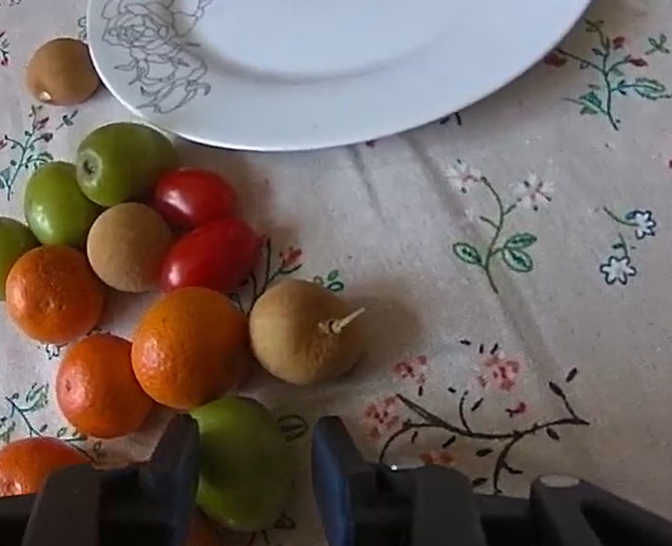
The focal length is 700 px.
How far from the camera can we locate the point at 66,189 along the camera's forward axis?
0.22 meters

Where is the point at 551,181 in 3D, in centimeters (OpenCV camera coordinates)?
(6.3, -2.6, 19.9)

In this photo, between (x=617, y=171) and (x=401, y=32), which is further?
(x=401, y=32)

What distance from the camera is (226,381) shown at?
0.18m

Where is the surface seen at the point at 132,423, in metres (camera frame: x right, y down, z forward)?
(-0.056, 0.042, 0.191)

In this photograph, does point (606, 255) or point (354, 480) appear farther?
point (606, 255)

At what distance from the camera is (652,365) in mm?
173

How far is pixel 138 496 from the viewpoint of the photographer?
0.320 ft

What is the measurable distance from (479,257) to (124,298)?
112mm

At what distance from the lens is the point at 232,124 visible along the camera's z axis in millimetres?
220

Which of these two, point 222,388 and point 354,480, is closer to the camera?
point 354,480

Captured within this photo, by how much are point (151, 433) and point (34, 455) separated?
0.115 feet

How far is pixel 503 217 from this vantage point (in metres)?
0.20

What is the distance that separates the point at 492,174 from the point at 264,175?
72 millimetres

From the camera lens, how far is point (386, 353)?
192 millimetres

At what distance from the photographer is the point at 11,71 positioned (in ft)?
0.96

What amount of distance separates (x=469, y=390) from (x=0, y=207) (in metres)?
0.19

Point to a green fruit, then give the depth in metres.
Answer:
(245, 465), 0.145 metres
